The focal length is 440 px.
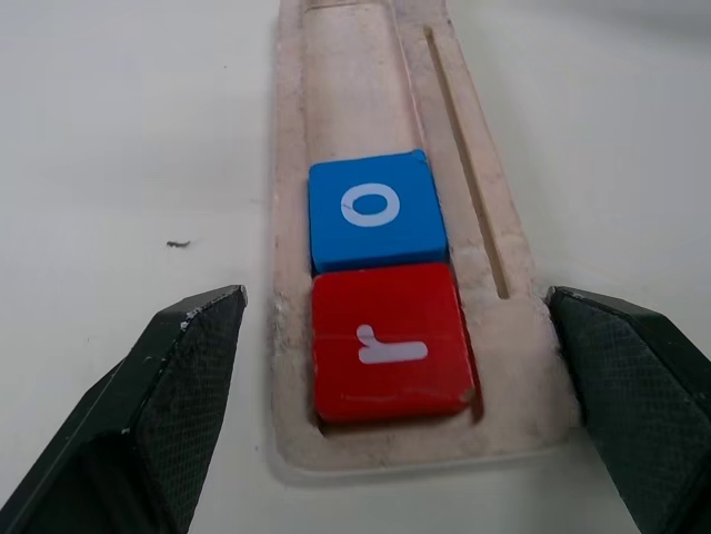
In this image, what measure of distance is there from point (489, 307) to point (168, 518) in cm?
7.2

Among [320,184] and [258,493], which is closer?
[258,493]

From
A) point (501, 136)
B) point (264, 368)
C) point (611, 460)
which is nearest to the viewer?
point (611, 460)

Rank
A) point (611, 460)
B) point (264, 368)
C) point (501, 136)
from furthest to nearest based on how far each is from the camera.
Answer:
1. point (501, 136)
2. point (264, 368)
3. point (611, 460)

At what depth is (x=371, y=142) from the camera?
0.12m

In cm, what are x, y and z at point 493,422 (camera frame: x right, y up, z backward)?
(2.7, -3.0, -8.5)

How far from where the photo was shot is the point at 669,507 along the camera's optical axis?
2.44 inches

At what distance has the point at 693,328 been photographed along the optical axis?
0.09 m

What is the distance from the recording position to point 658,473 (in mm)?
64

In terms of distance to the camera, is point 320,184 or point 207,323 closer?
point 207,323

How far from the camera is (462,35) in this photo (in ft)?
0.49

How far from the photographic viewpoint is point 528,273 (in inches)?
3.92

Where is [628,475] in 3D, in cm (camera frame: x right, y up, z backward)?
(4.4, -3.4, -7.1)

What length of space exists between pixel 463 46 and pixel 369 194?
7.7 cm

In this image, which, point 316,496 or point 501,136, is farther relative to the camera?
point 501,136

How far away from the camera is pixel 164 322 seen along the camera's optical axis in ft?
0.24

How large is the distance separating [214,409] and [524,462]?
6.0 centimetres

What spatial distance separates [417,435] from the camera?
0.279ft

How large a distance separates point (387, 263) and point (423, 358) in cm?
2.4

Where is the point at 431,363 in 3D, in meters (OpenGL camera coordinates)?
(0.015, -0.018, -0.086)

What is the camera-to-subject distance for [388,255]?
9.8cm
